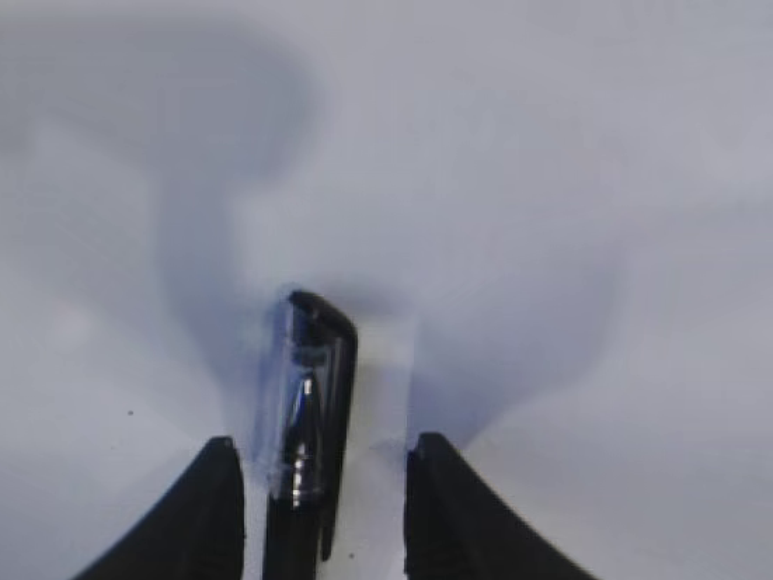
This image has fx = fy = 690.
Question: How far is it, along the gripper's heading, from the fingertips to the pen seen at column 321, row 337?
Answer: 0.008 m

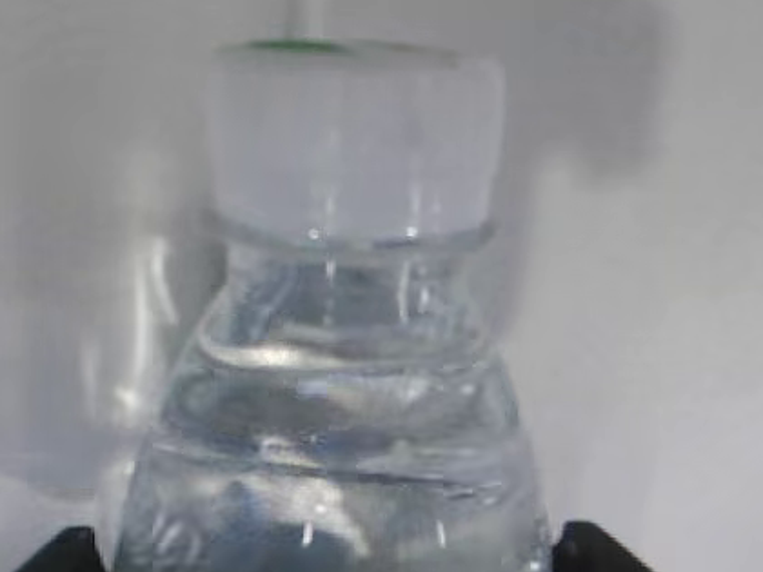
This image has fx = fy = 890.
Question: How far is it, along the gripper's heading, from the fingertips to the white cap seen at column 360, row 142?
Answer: 0.025 m

